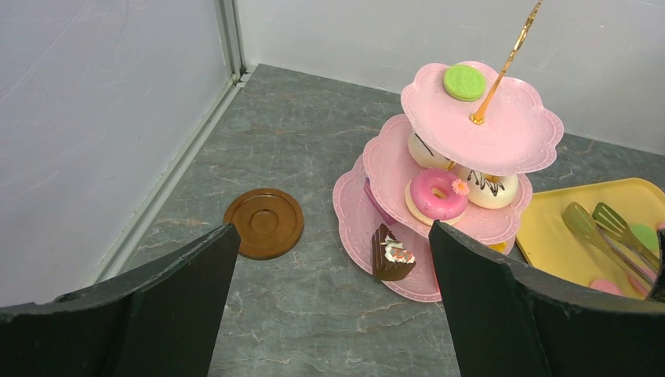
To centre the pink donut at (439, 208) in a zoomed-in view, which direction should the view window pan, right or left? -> right
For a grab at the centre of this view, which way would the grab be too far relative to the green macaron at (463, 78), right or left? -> left
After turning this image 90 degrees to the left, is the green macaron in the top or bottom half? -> top
